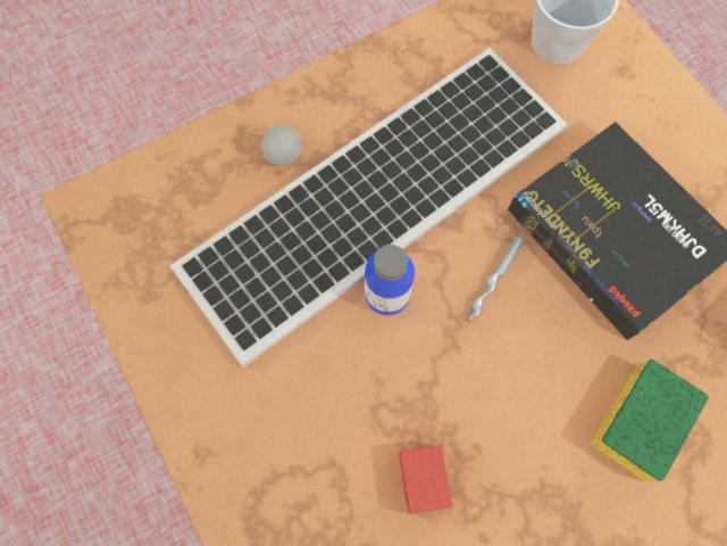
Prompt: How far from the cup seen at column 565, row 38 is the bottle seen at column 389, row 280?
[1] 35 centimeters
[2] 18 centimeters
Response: [1]

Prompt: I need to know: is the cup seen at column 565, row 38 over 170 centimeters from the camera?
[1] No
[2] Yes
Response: [1]

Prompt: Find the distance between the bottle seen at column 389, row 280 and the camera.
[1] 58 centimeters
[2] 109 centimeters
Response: [1]

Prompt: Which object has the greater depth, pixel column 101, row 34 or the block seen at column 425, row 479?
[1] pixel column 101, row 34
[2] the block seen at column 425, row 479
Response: [1]

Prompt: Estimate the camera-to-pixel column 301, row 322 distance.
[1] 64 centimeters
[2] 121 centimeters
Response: [1]

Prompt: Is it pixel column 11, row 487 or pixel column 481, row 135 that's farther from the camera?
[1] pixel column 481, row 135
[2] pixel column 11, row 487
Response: [2]

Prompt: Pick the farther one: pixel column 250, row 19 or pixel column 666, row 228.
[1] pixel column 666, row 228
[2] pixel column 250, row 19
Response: [2]

